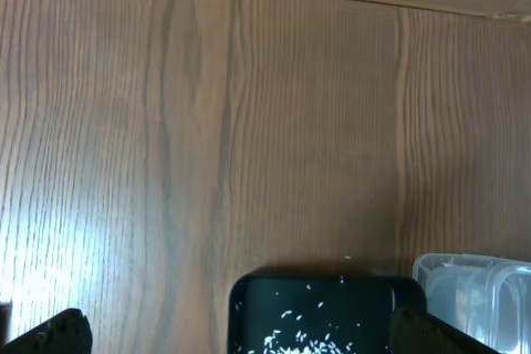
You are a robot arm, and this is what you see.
[INFO] the black tray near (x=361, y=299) forward separation from the gripper tips along the gripper's axis: 218 mm.
[INFO] left or right from the fingertips to the black tray: Right.
